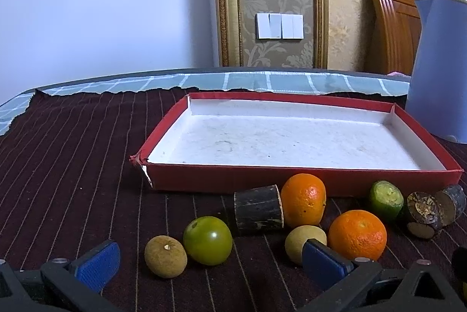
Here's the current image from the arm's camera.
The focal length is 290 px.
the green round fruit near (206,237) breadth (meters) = 0.032
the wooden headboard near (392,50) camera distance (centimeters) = 87.4
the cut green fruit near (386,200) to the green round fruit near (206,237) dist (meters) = 0.146
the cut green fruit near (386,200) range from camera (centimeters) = 19.8
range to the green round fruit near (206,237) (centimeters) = 17.9
